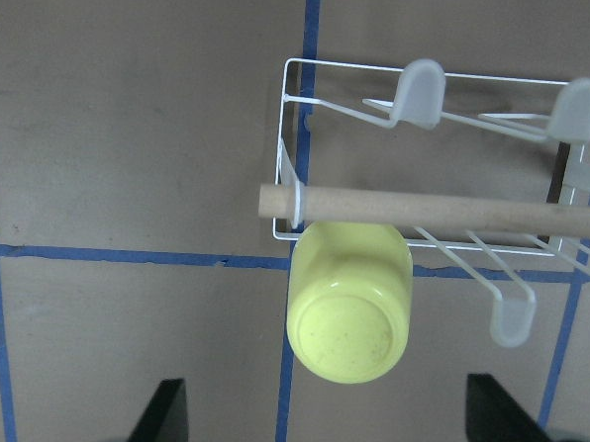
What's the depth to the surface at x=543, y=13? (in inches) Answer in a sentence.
The surface at x=543, y=13 has a depth from the camera of 13.0 inches.
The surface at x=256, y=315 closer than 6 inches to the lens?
no
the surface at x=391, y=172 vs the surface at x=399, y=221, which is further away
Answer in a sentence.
In this photo, of the surface at x=391, y=172 and the surface at x=399, y=221, the more distant one is the surface at x=391, y=172.
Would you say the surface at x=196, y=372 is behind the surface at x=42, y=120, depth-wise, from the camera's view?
yes
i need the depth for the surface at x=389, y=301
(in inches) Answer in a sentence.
The camera's distance to the surface at x=389, y=301 comes out to 8.2 inches.
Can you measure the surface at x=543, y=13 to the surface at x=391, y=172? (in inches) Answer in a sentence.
The Euclidean distance from the surface at x=543, y=13 to the surface at x=391, y=172 measures 6.1 inches.
